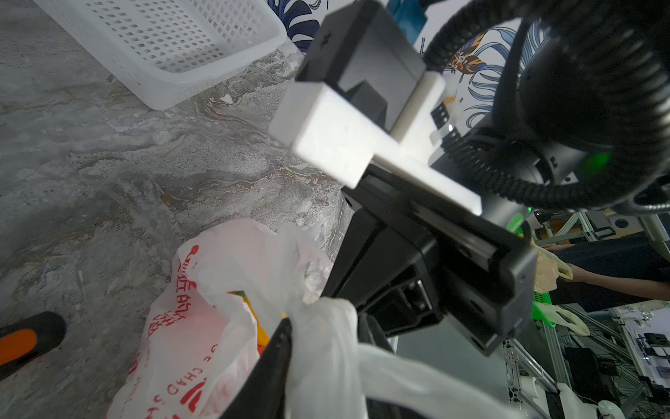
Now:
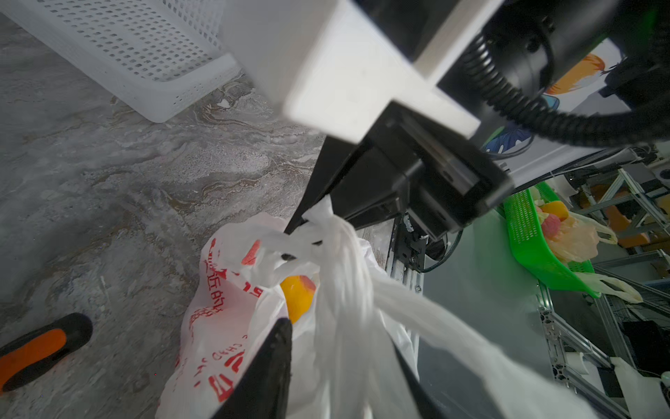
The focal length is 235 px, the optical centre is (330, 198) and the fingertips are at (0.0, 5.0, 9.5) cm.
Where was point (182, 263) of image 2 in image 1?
[169, 263]
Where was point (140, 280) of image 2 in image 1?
[122, 279]
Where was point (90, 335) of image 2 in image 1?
[63, 337]
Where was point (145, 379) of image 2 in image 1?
[118, 388]
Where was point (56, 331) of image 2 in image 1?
[25, 332]
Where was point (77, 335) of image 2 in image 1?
[49, 338]
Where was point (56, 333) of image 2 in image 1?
[25, 334]
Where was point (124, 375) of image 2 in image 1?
[95, 383]
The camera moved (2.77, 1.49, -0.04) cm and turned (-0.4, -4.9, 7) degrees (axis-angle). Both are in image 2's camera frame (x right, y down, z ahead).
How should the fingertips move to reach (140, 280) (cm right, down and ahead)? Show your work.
Same point in image 1: (122, 279)
Lens distortion: small
Without the rotation = (122, 279) rotated by (0.4, 4.9, -7) degrees = (166, 294)
Parallax in x = 166 - 140 = 26 px
Pixels from centre = 166 - 330 = -164 px
Depth = (focal length * move right - pixels from centre * move ahead) / parallax = (235 * 2.77 - (-164) * (-0.04)) / 26 = (650.95 - 6.56) / 26 = 644.39 / 26 = 24.8 cm
Right of the camera ≈ -20.1 cm
Down from the camera ≈ 8.2 cm
From the fingertips = (right, down, depth) - fingertips = (-20.1, 8.2, 24.8) - (0.0, 5.0, 9.5) = (-20.1, 3.2, 15.3) cm
Would closing now pinch that exact spot? no
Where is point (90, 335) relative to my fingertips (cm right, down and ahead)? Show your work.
Same point in image 1: (63, 337)
Lens distortion: small
Without the rotation = (63, 337) rotated by (0.4, 4.9, -7) degrees = (122, 351)
Parallax in x = 122 - 90 = 32 px
Pixels from centre = 122 - 330 = -208 px
Depth = (focal length * move right - pixels from centre * move ahead) / parallax = (235 * 2.77 - (-208) * (-0.04)) / 32 = (650.95 - 8.32) / 32 = 642.63 / 32 = 20.1 cm
Right of the camera ≈ -20.5 cm
Down from the camera ≈ 11.1 cm
From the fingertips = (right, down, depth) - fingertips = (-20.5, 11.1, 20.1) - (0.0, 5.0, 9.5) = (-20.5, 6.1, 10.6) cm
Would closing now pinch that exact spot? no
